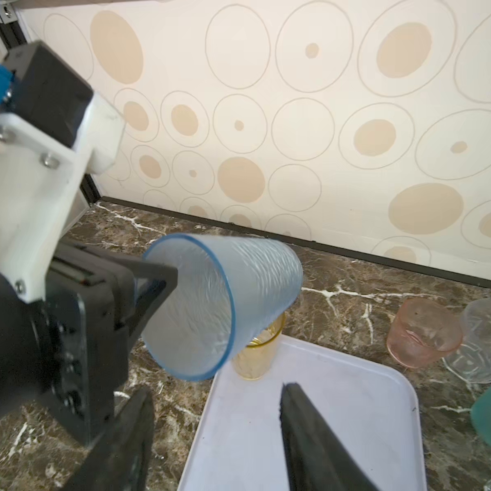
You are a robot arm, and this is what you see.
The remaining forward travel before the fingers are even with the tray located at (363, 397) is 18.8cm.
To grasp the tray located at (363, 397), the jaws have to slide right.
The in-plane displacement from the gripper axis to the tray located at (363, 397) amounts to 20.6cm right and 26.5cm down.
